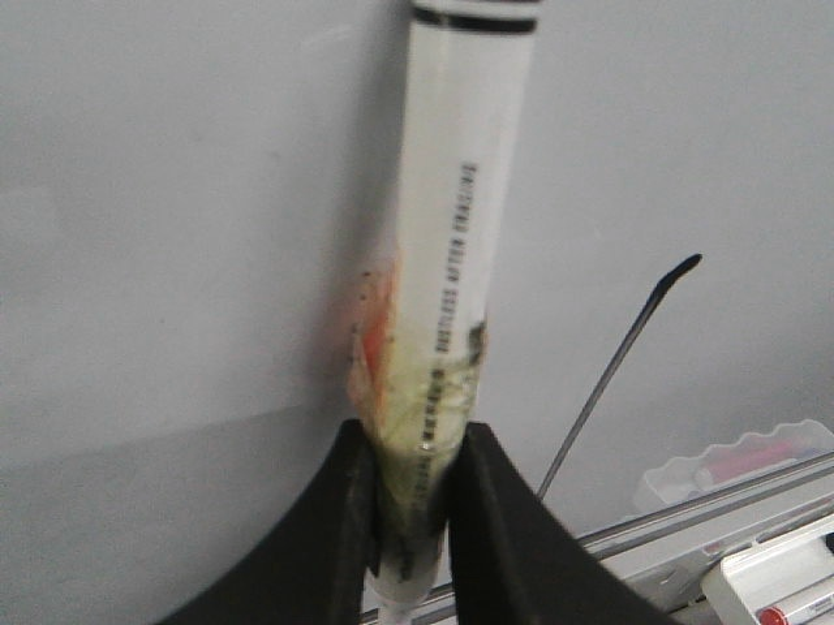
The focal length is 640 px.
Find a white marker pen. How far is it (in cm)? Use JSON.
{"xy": [471, 46], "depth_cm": 8.0}
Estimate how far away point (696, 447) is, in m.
0.244
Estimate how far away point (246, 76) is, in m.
0.081
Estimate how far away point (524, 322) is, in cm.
14.3
